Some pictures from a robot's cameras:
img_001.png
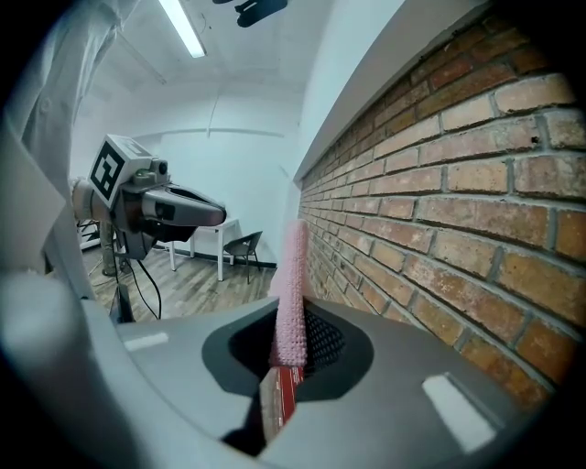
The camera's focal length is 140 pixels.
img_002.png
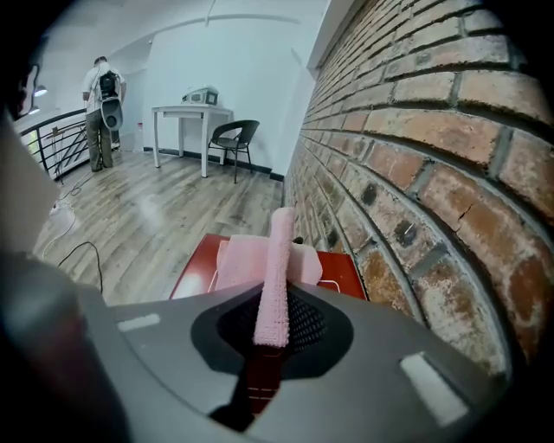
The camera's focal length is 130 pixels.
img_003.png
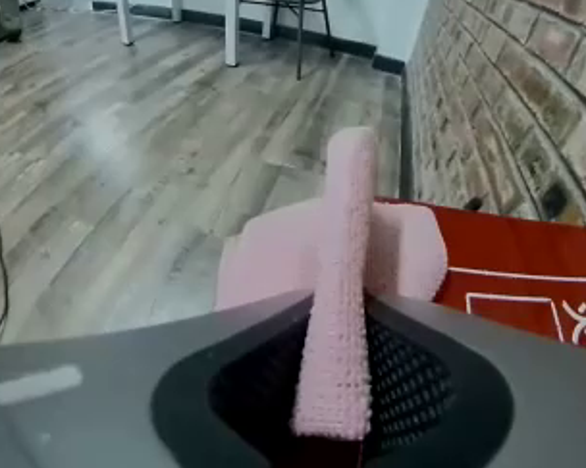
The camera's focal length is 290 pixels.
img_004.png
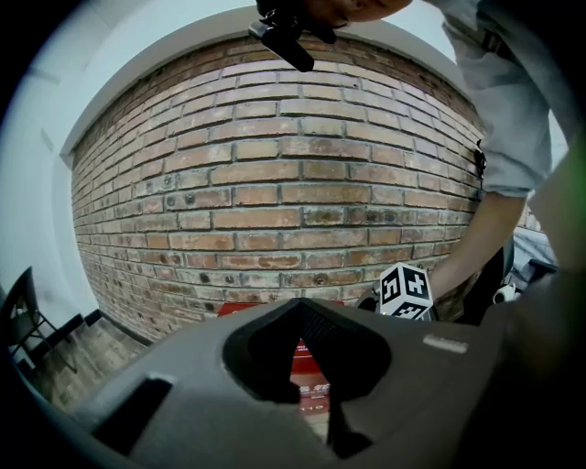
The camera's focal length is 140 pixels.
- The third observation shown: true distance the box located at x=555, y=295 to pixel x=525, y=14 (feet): 1.4
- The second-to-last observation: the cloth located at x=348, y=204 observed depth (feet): 0.4
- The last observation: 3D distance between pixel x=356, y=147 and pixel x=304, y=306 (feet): 1.3
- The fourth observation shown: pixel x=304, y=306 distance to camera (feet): 0.3
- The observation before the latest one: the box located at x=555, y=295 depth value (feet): 0.4
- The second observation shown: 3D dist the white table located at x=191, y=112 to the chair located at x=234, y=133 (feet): 2.1
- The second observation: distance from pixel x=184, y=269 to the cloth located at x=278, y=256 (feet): 0.3
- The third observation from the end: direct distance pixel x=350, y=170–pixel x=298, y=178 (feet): 1.9
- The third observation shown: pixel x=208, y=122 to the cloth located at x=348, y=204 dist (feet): 3.6
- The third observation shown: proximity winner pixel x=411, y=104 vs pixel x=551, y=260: pixel x=551, y=260
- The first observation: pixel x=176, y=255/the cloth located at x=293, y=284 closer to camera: cloth located at x=293, y=284
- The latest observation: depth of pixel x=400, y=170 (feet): 1.1
